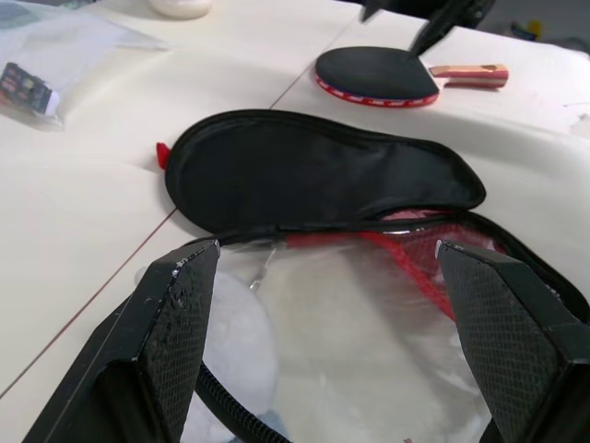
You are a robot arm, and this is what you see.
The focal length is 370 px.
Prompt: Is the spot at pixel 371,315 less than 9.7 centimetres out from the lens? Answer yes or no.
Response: No

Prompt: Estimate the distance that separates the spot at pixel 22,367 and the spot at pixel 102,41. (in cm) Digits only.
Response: 36.9

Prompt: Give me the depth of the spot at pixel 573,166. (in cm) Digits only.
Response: 37.5

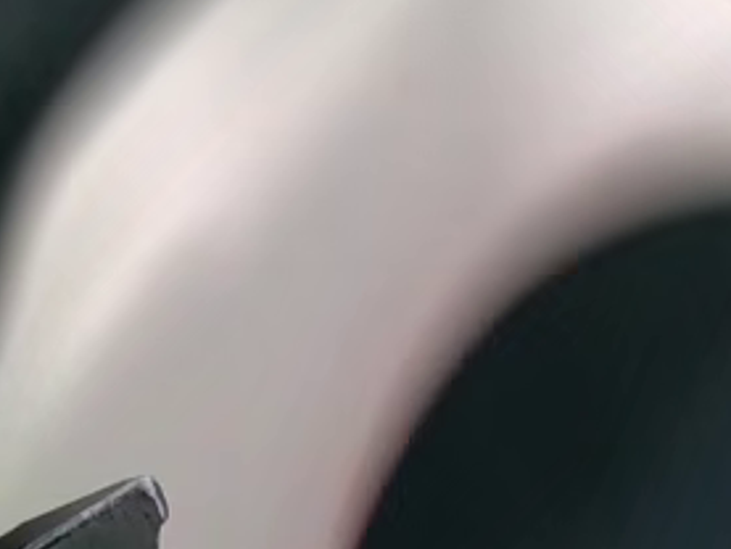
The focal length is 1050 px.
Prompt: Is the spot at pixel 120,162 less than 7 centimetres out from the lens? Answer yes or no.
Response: No

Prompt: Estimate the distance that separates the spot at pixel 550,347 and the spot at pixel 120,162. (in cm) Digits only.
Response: 8.0

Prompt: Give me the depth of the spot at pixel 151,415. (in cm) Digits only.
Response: 17.3

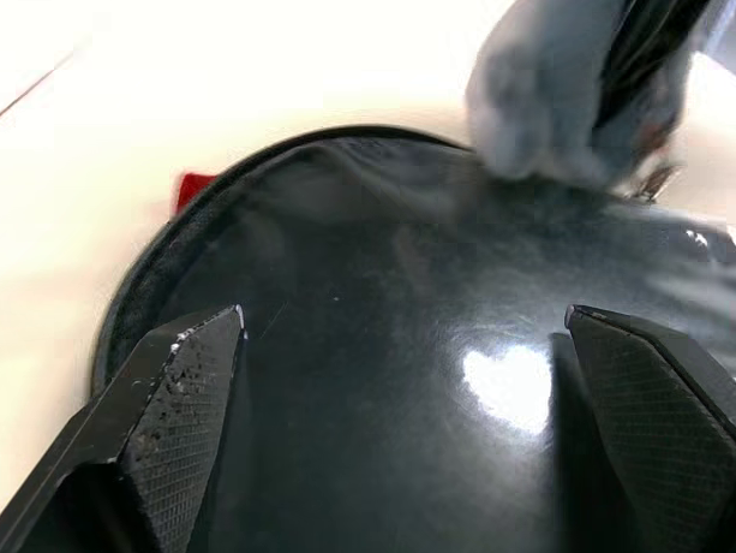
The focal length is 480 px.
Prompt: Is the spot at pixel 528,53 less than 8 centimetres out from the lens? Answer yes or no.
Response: No

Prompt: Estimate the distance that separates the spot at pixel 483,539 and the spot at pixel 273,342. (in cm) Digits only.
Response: 5.8

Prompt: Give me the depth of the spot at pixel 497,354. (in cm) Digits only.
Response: 10.9

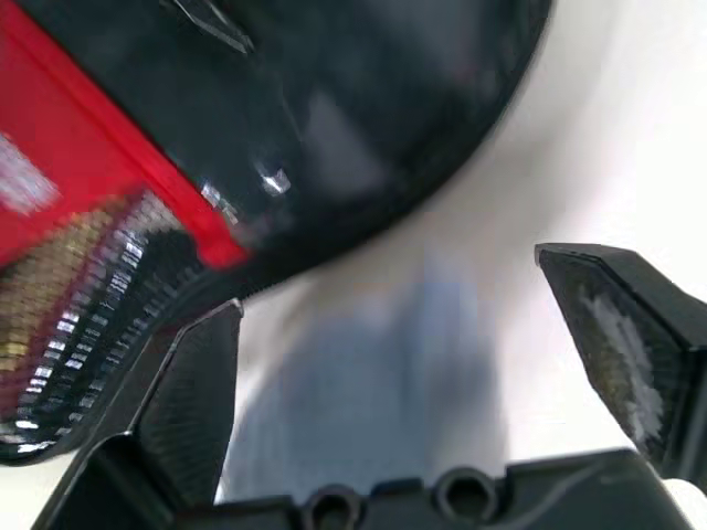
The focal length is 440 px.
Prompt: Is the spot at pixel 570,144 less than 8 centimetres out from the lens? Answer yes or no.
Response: No

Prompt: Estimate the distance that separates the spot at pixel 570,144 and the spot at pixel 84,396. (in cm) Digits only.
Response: 18.9

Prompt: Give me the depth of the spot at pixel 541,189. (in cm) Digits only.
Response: 14.3

